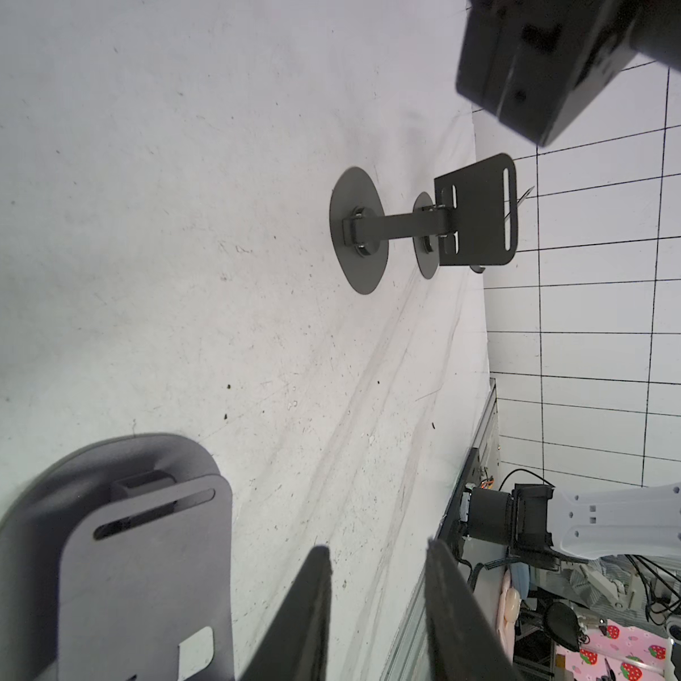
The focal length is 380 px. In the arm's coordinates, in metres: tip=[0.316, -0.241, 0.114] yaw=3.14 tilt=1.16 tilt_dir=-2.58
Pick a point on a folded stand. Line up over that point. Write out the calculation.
Folded stand: at (129, 560)
Going straight down, the gripper lands at: (159, 504)
Gap right in the picture: about -0.010 m
Gap up in the picture: about -0.014 m
Picture right, in the arm's axes = (cos(yaw), sin(yaw)) = (cos(3.14), sin(3.14)) = (-1.000, 0.002)
Picture up, in the arm's axes = (-sin(yaw), cos(yaw)) = (-0.002, -1.000)
Move = gap right * picture right + gap up * picture up = -0.010 * (-1.000, 0.002) + (-0.014) * (-0.002, -1.000) = (0.010, 0.014) m
New position = tip + move = (0.316, -0.241) + (0.010, 0.014) = (0.326, -0.227) m
Length of the move = sqrt(0.010^2 + 0.014^2) = 0.017 m
Lined up before the move (within 0.02 m)? 0.017 < 0.02, so yes
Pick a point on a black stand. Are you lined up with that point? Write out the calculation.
Black stand: at (395, 226)
Going straight down, the gripper lands at: (159, 504)
Gap right in the picture: about 0.154 m
Gap up in the picture: about 0.132 m
Picture right, in the arm's axes = (cos(yaw), sin(yaw)) = (cos(3.14), sin(3.14)) = (-1.000, 0.002)
Picture up, in the arm's axes = (-sin(yaw), cos(yaw)) = (-0.002, -1.000)
Move = gap right * picture right + gap up * picture up = 0.154 * (-1.000, 0.002) + 0.132 * (-0.002, -1.000) = (-0.154, -0.132) m
New position = tip + move = (0.316, -0.241) + (-0.154, -0.132) = (0.162, -0.373) m
Length of the move = sqrt((-0.154)^2 + (-0.132)^2) = 0.203 m
Lined up (within 0.02 m)? 0.203 >= 0.02, so no
